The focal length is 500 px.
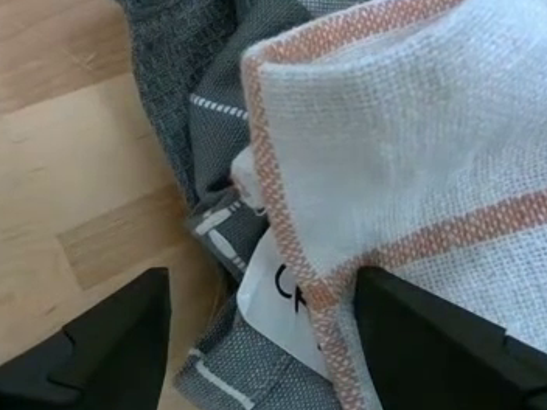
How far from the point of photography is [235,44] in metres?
0.112

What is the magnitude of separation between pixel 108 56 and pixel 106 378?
82 mm

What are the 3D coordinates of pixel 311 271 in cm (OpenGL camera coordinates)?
(0.7, -1.4, -10.7)

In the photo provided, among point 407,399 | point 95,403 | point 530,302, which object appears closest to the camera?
point 95,403

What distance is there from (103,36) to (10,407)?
0.098 meters

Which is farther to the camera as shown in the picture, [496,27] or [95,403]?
[496,27]

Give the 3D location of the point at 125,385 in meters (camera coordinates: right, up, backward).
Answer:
(-0.022, -0.026, -0.071)

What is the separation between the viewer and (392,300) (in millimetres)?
90

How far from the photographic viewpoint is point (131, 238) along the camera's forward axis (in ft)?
0.391

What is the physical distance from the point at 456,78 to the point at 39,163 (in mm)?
87

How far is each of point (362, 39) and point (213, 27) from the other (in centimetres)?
3.7

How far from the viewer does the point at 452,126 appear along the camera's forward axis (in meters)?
0.098

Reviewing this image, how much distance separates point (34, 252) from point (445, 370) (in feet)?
0.280

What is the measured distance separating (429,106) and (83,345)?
7.2 cm

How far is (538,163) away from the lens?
10.5 cm

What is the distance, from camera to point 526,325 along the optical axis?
4.22 inches

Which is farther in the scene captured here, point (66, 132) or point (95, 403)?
point (66, 132)

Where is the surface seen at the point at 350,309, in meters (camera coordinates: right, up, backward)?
(0.016, -0.022, -0.109)

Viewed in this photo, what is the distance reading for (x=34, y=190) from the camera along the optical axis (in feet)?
0.353

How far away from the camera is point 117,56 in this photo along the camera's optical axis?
119mm

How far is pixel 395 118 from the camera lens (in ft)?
0.314

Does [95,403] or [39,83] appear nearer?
[95,403]

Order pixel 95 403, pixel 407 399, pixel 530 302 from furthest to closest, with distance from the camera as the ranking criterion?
pixel 530 302 → pixel 407 399 → pixel 95 403
